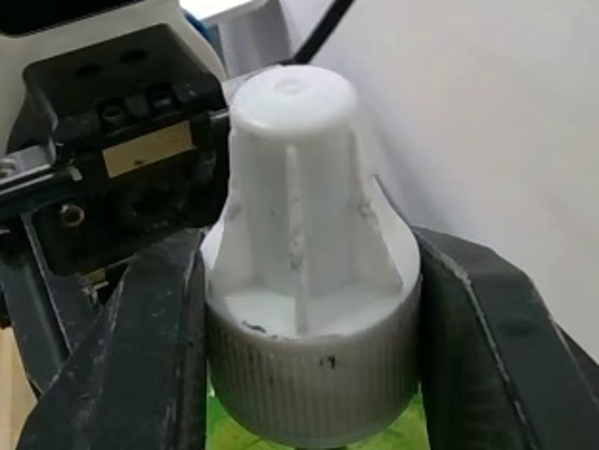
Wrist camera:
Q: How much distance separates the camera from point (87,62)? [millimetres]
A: About 157 mm from the camera.
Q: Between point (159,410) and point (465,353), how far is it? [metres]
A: Best guess: 0.031 m.
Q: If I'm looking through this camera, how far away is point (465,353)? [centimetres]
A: Around 7.7 cm.
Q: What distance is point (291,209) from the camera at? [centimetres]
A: Around 8.3 cm.
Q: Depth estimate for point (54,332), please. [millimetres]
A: 150 mm, roughly.
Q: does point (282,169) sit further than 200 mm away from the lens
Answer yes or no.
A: No
